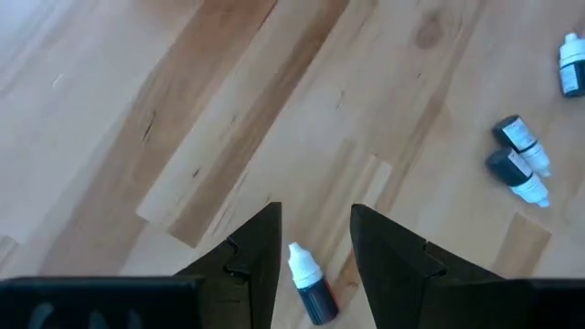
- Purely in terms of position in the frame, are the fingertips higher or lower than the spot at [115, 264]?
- higher
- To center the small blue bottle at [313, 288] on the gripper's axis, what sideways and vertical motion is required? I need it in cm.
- 0.1 cm to the right, then 7.2 cm down
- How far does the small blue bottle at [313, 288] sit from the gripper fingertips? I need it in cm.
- 8.4 cm
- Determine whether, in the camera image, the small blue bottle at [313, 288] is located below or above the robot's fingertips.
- below
